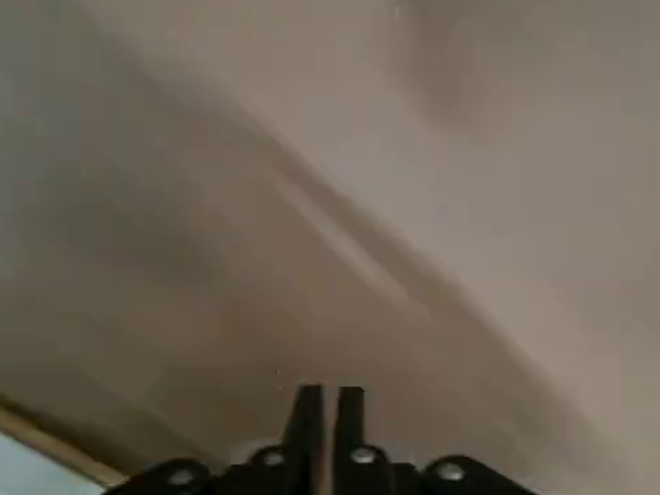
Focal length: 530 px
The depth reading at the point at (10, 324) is 30 cm.
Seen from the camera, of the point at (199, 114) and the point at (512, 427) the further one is the point at (512, 427).
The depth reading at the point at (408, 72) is 19 cm.
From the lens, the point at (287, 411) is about 29 cm away.
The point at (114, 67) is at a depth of 21 cm.
